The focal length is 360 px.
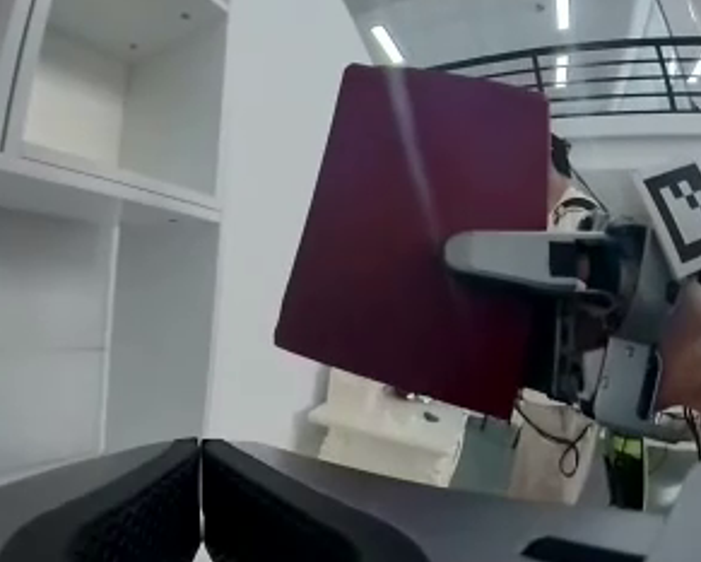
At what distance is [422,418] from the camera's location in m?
1.298

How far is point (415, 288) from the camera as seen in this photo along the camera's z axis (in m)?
0.239

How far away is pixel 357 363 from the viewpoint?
0.233 m

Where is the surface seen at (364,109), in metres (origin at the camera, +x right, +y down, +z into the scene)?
(0.016, -0.123, 0.260)

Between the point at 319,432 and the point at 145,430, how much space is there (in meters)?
0.978

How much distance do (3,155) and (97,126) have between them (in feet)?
1.213

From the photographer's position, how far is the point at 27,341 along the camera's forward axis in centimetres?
41.0

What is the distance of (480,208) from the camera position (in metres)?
0.245

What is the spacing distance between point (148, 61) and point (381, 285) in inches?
23.20

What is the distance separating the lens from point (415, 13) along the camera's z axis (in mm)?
4242

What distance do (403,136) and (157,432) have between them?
0.529 meters

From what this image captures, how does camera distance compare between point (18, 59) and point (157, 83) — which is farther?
point (157, 83)

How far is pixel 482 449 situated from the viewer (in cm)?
297.3

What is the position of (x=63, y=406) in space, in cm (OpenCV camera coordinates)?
(-46.9, 23.3, 47.6)

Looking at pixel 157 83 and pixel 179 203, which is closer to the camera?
pixel 179 203

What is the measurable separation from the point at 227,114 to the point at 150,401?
45.6 cm

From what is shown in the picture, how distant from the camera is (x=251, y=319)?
917 mm

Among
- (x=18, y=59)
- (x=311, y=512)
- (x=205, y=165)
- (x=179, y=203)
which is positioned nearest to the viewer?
(x=311, y=512)

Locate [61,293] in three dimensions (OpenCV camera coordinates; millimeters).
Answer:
(-459, 27, 463)

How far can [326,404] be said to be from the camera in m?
1.301

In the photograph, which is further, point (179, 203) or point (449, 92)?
point (179, 203)

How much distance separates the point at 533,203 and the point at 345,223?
0.404ft

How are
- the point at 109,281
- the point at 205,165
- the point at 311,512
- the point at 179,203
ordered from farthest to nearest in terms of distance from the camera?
the point at 109,281 > the point at 205,165 > the point at 179,203 > the point at 311,512
